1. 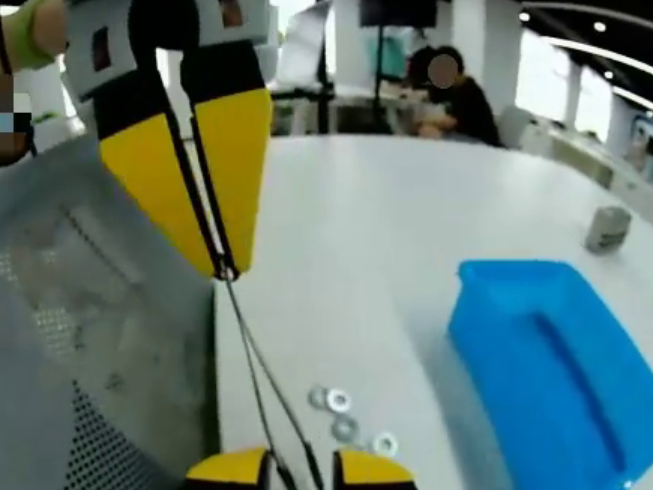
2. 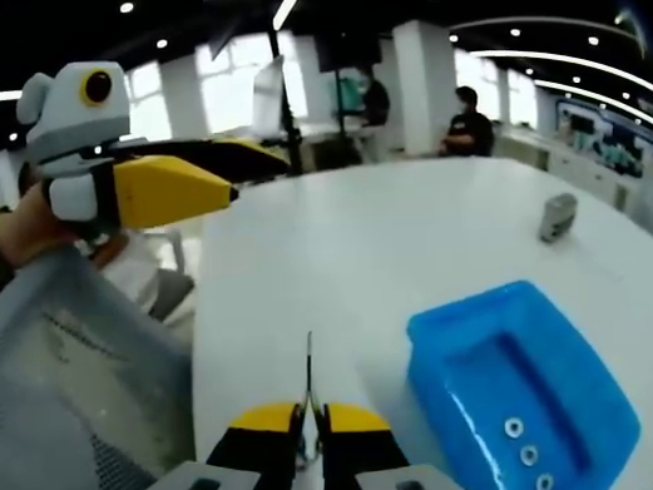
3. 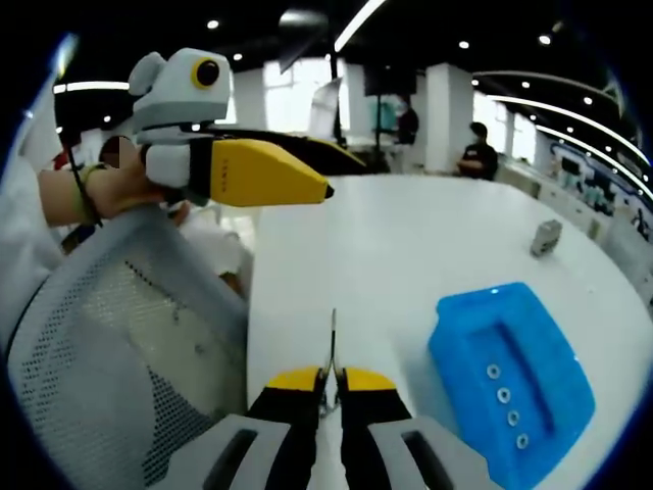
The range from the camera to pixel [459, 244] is 0.319 m.
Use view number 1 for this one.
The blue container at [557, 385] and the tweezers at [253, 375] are 0.214 m apart.
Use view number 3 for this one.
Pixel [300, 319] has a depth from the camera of 0.211 m.
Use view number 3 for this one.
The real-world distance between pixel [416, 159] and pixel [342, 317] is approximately 4.539 m.
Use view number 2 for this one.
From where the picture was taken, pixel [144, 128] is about 2.977 m away.
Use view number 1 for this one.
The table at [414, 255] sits 0.302 m from the camera.
